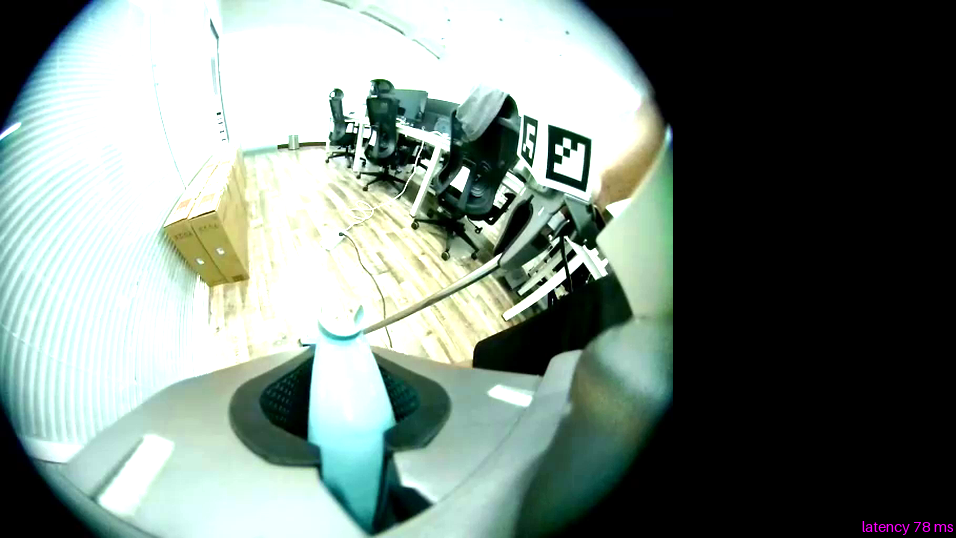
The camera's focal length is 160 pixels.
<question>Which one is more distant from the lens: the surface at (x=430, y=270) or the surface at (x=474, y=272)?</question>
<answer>The surface at (x=430, y=270).</answer>
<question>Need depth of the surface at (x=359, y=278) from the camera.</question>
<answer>Maybe 36.7 in.</answer>
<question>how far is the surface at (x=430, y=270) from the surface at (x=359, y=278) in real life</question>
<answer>Straight line: 21.4 in.</answer>
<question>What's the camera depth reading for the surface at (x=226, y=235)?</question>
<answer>24.2 in from the camera.</answer>
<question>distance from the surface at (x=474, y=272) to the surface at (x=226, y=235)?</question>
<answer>That's roughly 32.5 in.</answer>
